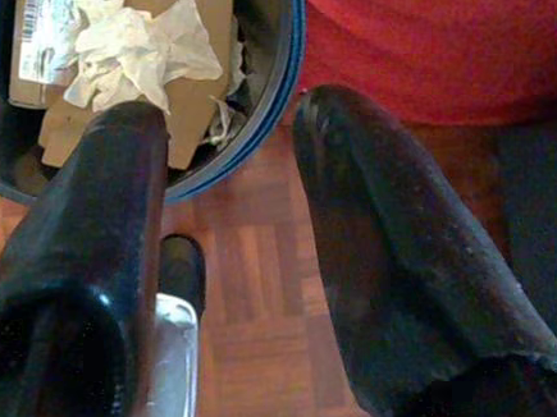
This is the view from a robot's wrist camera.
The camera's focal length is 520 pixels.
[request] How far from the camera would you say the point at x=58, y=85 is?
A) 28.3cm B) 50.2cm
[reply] B)
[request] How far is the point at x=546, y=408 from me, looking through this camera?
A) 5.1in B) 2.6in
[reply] B)
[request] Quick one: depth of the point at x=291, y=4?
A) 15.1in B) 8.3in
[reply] A)
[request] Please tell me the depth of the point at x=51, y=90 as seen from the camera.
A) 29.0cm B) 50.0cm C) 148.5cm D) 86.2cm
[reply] B)
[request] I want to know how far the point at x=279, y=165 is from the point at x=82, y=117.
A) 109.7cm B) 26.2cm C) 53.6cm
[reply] B)
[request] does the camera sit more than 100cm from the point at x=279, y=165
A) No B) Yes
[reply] A)
